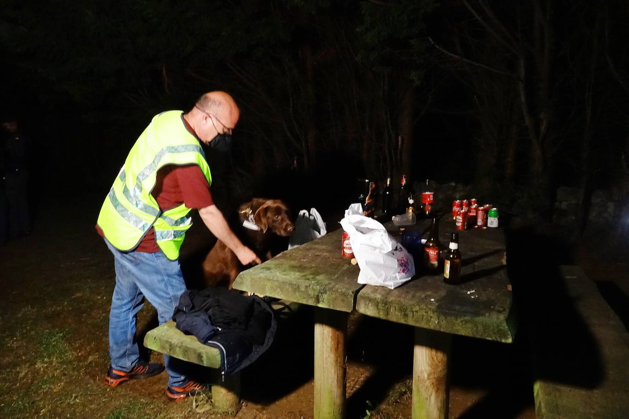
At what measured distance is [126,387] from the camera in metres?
3.21

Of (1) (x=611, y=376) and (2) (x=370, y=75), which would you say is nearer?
(1) (x=611, y=376)

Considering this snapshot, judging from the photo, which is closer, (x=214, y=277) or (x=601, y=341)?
(x=601, y=341)

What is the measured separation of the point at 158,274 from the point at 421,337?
5.37ft

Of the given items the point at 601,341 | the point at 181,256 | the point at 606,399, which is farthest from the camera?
the point at 181,256

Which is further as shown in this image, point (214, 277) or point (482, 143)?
point (482, 143)

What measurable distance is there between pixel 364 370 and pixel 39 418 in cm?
225

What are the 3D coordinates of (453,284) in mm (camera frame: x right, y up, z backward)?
(705, -382, -2264)

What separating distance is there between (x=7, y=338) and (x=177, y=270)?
2.33m

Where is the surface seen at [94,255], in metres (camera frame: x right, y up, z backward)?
(-3.31, -0.69, -6.70)

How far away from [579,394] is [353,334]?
2121mm

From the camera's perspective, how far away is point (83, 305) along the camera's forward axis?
15.5ft

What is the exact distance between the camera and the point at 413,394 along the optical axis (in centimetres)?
249

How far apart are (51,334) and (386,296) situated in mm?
3402

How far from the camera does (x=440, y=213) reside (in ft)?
13.8

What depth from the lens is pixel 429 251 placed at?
2424 millimetres

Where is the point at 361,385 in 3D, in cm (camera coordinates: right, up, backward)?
(35, -129, -327)

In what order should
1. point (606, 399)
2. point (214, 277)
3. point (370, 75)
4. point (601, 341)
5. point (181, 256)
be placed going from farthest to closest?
1. point (370, 75)
2. point (181, 256)
3. point (214, 277)
4. point (601, 341)
5. point (606, 399)

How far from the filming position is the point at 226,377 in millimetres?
2840

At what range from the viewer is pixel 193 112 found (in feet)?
8.92

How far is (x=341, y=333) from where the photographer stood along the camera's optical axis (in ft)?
8.59

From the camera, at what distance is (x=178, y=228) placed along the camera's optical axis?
279 centimetres

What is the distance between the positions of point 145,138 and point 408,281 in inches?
67.6
